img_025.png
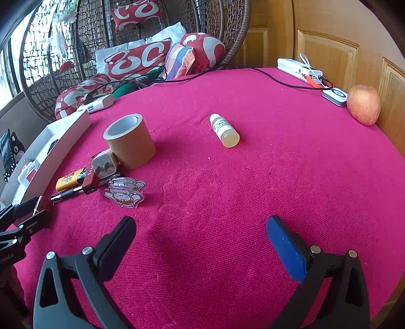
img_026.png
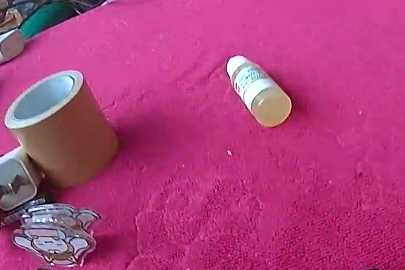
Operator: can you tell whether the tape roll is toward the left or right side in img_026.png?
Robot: Left
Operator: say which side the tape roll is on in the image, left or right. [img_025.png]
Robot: Left
